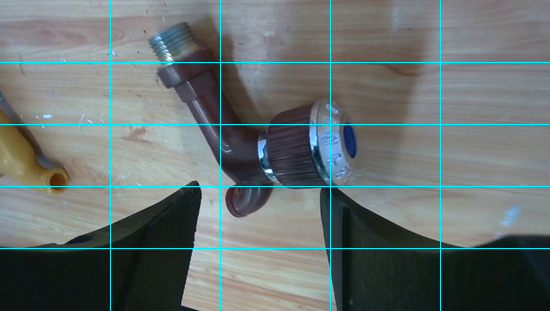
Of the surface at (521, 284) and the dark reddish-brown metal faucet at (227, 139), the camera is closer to the surface at (521, 284).
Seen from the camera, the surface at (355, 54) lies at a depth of 0.120 meters.
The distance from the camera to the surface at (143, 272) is 0.082 meters.
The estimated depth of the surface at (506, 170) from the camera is 0.128 meters.
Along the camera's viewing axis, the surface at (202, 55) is 0.120 meters out.
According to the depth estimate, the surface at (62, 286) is 0.054 meters from the camera.
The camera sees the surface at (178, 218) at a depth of 0.112 meters.
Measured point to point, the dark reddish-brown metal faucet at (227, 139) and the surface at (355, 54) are 0.069 meters apart.
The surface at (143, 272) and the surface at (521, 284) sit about 0.087 meters from each other.
